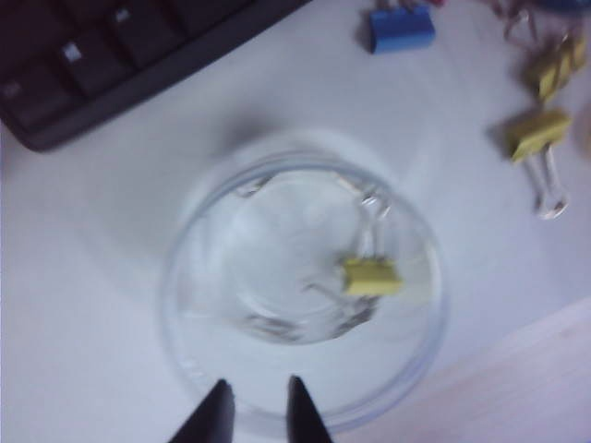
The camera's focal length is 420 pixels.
[request] In the camera on the hand, the clip at column 399, row 28 is how much up or down from the gripper center line?
[a] 7 cm up [b] 7 cm down
[reply] [a]
[request] how much do we shift the wrist sideways to center the fingers on the black keyboard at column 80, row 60
[a] 8 cm to the left [b] 8 cm to the right
[reply] [a]
[request] Give the vertical distance between the gripper's pointing direction and the black keyboard in the hand-mounted camera view.
[a] 6 cm down [b] 6 cm up
[reply] [b]
[request] How far forward must the end effector still travel before its fingertips come level with the clip at column 399, row 28?
[a] 13 cm [b] 8 cm
[reply] [a]
[request] For the clip at column 399, row 28, what's the left/right correction for the gripper?
[a] 5 cm to the right [b] 5 cm to the left
[reply] [a]
[request] Along the approach direction, how far is the black keyboard past the fingertips?
[a] 16 cm [b] 10 cm
[reply] [b]
